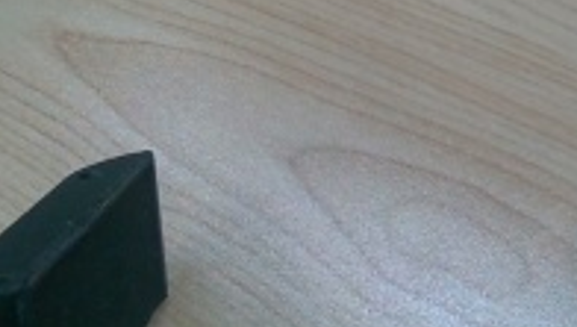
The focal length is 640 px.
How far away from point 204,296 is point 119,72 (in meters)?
0.05

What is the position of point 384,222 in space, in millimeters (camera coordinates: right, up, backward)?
(16, -10, -107)

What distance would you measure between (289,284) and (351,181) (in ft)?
0.07

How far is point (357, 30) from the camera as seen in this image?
130mm

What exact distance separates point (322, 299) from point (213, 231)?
0.072 ft

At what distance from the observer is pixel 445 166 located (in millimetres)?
112

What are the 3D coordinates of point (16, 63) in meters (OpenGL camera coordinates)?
(-0.053, 0.020, -0.133)

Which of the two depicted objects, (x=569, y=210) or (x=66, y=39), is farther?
(x=66, y=39)

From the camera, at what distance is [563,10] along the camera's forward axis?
12.8cm

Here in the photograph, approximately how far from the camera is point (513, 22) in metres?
0.13

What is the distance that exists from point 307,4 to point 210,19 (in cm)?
2.0

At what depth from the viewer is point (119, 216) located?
0.08m

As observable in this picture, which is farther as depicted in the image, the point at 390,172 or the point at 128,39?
the point at 128,39

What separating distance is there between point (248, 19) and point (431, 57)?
0.04 metres

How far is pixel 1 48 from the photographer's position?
135 mm

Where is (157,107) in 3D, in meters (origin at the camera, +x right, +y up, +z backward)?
(-0.024, 0.011, -0.124)

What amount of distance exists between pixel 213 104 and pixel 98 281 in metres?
0.06

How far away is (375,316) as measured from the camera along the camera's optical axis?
99 millimetres

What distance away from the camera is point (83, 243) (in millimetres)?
72

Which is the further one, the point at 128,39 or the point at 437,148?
the point at 128,39

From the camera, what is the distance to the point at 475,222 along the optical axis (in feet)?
0.35
